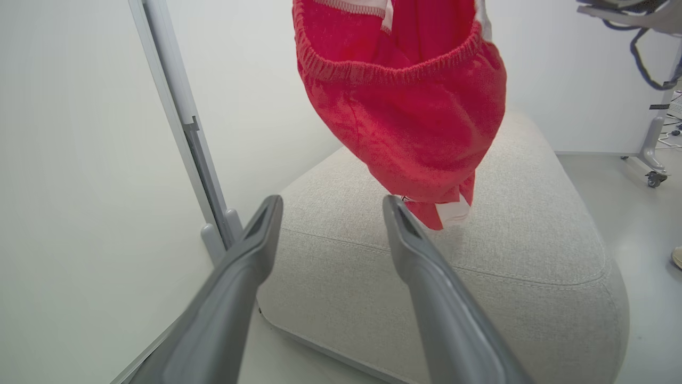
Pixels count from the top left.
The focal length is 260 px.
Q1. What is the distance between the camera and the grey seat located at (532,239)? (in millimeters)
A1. 315 millimeters.

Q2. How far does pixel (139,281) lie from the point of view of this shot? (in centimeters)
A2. 52.7 centimeters.

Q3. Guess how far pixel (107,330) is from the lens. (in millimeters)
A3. 475 millimeters.

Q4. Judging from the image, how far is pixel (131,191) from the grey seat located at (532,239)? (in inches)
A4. 26.7 inches.

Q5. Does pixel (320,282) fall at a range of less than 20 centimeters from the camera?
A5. No.

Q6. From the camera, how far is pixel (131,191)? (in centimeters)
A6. 50.3 centimeters.

